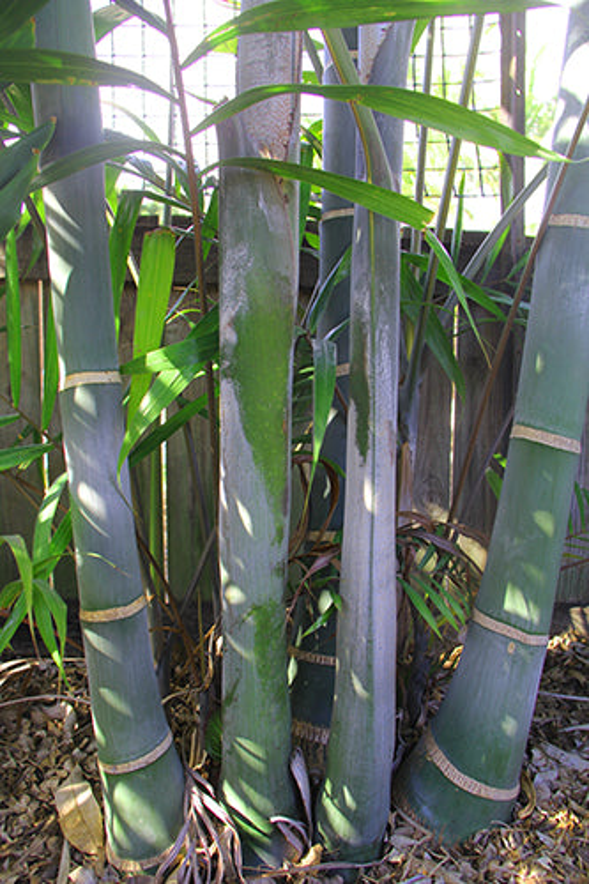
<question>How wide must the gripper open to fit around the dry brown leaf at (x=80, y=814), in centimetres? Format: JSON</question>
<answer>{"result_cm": 4.9}</answer>
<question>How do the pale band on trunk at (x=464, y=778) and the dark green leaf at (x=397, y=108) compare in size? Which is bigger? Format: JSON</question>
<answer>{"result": "dark green leaf"}</answer>
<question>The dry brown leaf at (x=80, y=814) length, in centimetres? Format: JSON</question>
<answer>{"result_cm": 9.9}</answer>
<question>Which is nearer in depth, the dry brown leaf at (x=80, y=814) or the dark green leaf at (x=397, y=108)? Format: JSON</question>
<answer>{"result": "dark green leaf"}</answer>
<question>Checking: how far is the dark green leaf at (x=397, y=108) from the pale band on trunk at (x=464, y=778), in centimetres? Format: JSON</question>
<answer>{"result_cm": 73.5}</answer>
